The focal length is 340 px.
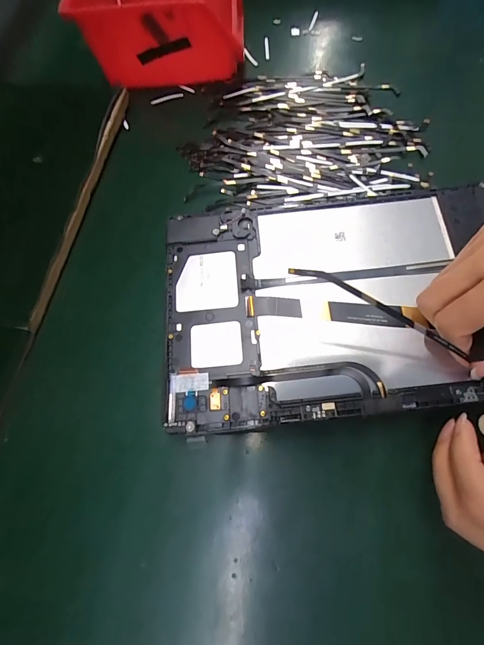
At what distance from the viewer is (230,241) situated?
23.7 cm

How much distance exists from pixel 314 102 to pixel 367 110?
0.161ft

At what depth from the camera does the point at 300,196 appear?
0.884 ft

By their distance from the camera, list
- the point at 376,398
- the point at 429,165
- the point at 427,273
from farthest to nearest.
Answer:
the point at 429,165
the point at 427,273
the point at 376,398

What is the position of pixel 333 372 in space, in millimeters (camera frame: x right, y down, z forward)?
(56, 30, 204)

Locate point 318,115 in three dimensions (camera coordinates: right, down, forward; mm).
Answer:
(71, -189, 292)

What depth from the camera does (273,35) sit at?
33.8 cm

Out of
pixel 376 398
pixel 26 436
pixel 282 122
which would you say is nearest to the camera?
pixel 376 398

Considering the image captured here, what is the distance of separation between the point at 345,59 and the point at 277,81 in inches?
2.87

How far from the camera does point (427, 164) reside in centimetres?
26.2

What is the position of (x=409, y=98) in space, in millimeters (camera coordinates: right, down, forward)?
(154, -205, 286)

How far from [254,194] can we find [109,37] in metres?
0.185

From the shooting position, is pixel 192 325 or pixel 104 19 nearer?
pixel 192 325

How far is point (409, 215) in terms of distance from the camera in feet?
0.756

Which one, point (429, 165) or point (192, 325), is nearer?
point (192, 325)

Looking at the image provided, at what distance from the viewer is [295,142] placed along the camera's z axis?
0.938 ft

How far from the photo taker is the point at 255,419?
201 millimetres

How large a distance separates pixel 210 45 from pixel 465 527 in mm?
388

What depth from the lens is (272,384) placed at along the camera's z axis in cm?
20.6

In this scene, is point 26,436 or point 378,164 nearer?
point 378,164

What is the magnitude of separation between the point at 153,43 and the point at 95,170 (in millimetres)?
124

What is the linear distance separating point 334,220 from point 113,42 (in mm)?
252

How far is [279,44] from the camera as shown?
338 mm
